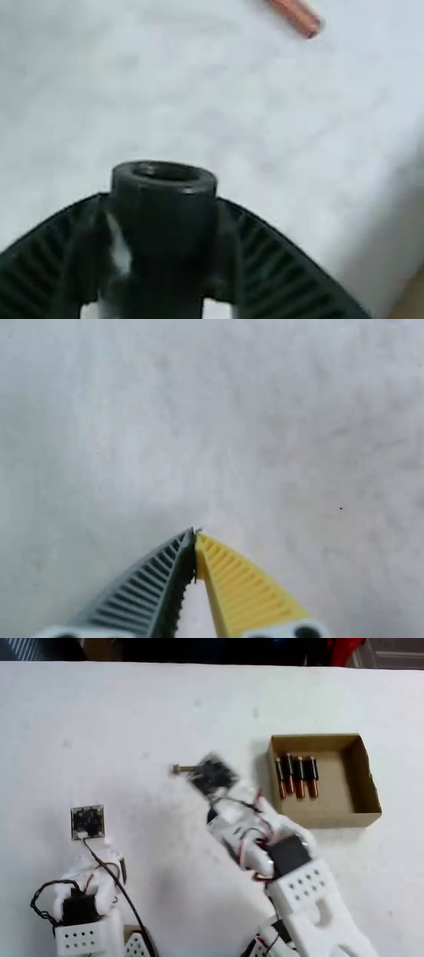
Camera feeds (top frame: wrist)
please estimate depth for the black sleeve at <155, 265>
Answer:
12.4 cm
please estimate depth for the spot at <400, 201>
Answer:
25.8 cm
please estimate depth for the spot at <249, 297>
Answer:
10.5 cm
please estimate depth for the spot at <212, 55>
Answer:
25.0 cm
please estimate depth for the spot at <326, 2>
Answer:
26.4 cm
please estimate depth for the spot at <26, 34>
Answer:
23.6 cm
